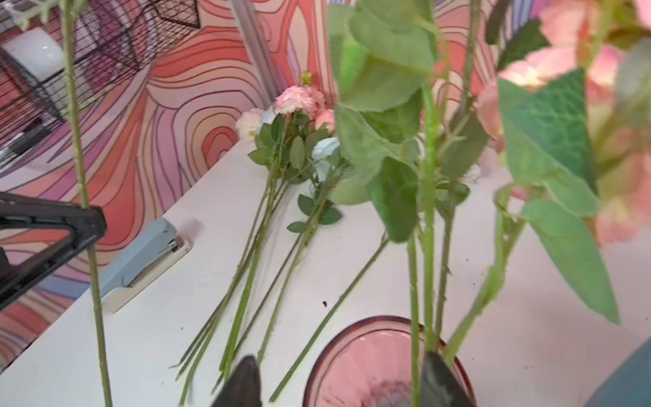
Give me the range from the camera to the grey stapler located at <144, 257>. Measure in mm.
602 millimetres

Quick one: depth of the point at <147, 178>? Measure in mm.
745 millimetres

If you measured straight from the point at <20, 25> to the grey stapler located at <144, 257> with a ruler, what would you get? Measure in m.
0.346 metres

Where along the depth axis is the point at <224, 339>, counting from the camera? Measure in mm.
530 millimetres

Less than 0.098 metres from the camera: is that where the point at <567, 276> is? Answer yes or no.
no

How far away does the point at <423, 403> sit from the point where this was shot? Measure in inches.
3.9 inches

